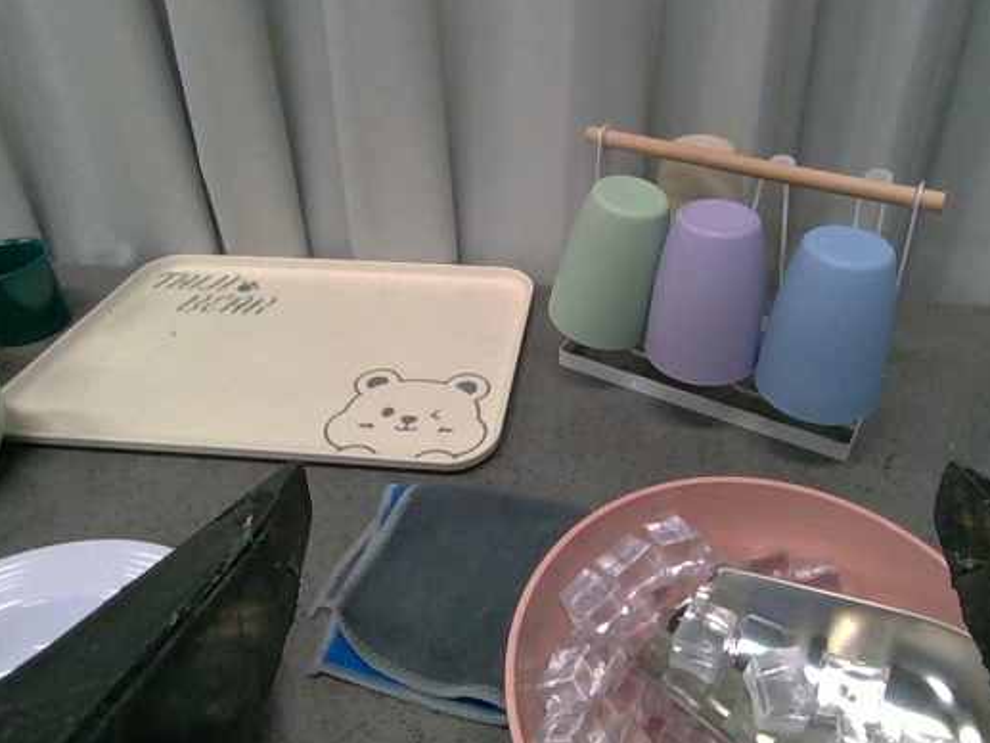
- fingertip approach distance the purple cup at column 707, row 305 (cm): 34
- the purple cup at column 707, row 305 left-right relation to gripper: right
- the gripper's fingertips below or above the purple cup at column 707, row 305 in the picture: below
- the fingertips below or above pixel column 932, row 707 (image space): above
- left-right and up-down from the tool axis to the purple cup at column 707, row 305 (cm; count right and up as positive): 9, -17
